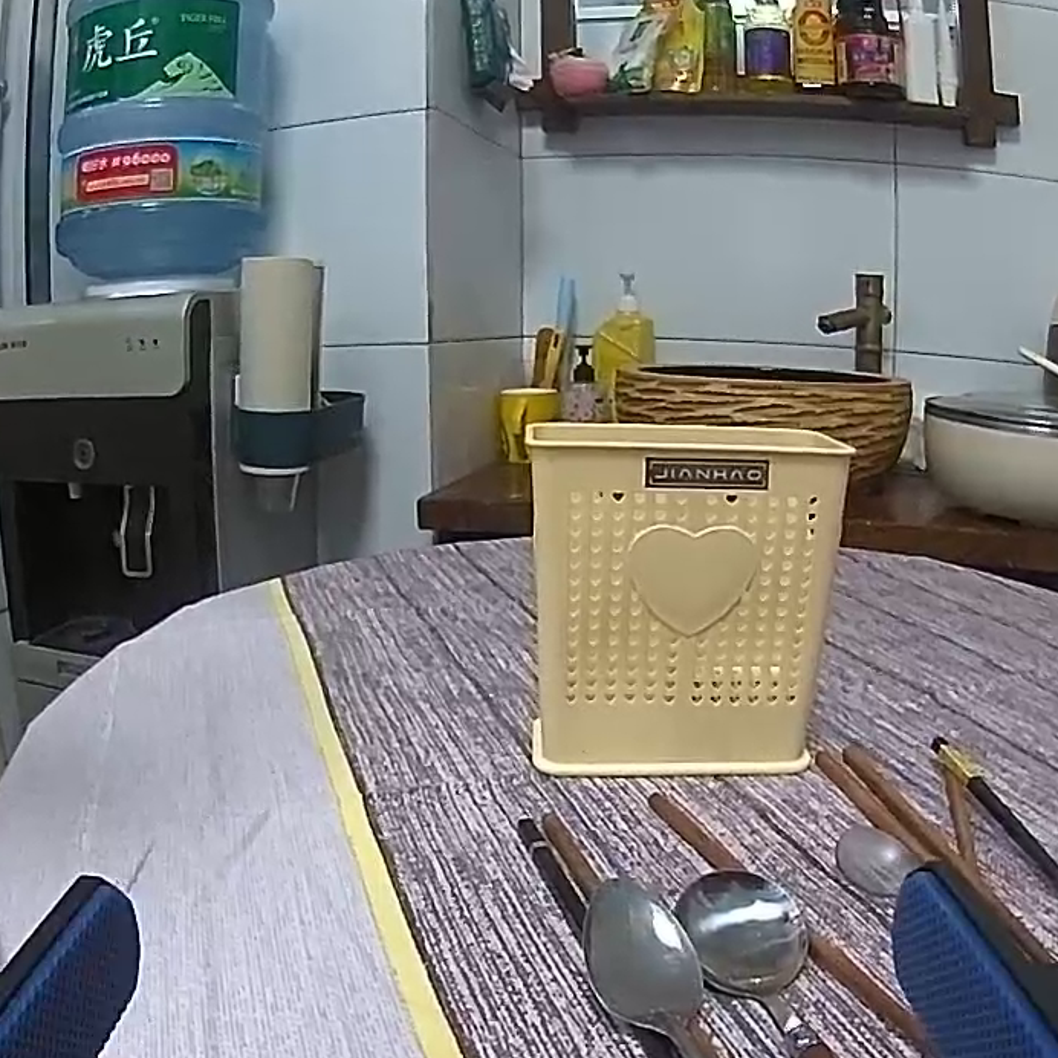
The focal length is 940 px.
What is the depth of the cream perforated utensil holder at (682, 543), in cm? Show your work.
True size ≈ 12.9 cm
Edges: (537, 599), (829, 599)
Size in pixels = 829 - 537 = 292 px
Distance from the camera = focal length * true size / size in pixels = 940 * 12.9 / 292 = 41.5 cm
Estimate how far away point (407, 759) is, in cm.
43.9
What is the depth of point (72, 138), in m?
0.886
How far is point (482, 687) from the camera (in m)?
0.527
